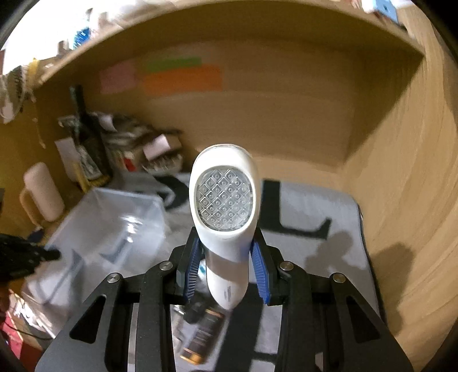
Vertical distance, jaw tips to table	133 mm
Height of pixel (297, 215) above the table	0 mm
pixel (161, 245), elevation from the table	0 mm
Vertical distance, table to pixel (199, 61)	273 mm
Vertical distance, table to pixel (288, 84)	222 mm
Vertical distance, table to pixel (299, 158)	44 mm
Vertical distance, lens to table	241 mm
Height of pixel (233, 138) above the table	78 mm
